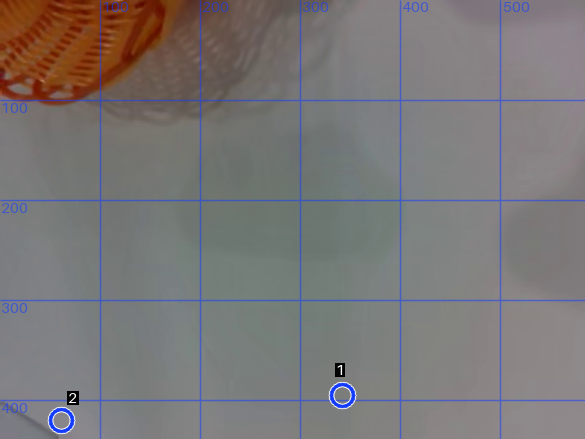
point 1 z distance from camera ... 24.0 cm
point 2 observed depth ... 41.9 cm
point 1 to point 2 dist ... 27.6 cm
